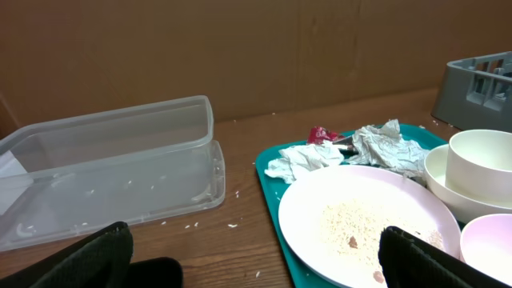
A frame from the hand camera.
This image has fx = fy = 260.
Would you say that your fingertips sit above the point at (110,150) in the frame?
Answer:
no
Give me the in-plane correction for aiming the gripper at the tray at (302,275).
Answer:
0.046 metres right and 0.157 metres down
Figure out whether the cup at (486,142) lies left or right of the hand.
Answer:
right
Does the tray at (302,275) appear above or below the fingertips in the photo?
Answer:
below
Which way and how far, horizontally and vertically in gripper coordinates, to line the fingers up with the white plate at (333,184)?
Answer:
0.106 metres right and 0.136 metres down
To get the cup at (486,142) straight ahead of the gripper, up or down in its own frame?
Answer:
down
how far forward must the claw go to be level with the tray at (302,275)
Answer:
0.102 metres
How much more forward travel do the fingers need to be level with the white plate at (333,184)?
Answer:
0.229 metres
